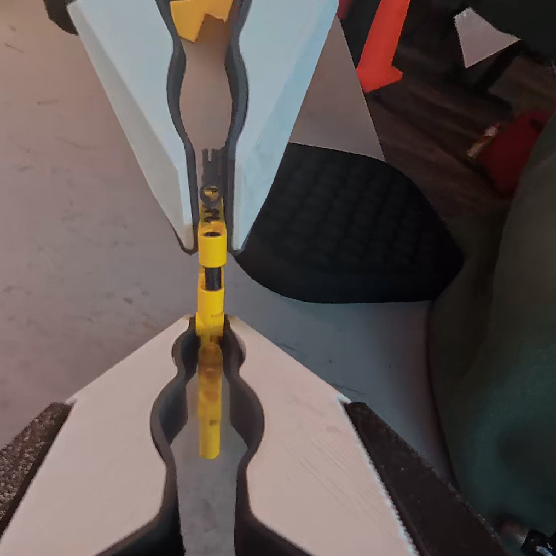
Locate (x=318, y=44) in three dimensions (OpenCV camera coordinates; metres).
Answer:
(0.008, -0.055, 0.127)

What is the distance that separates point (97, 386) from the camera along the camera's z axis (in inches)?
3.66

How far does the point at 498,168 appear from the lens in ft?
8.20

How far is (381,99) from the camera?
8.488 ft

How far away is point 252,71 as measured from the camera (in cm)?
12.2

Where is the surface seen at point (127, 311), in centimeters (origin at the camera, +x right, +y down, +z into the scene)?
(-7.4, 1.7, 20.4)

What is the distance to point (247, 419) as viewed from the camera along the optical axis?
0.329ft

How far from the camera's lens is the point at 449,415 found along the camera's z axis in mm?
243

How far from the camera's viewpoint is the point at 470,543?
6.6 centimetres

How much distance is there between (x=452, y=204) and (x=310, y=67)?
222.3 cm

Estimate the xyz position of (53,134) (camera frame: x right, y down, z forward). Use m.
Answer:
(-0.132, -0.079, 0.258)

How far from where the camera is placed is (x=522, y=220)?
278mm

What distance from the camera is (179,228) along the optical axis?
13.0 centimetres
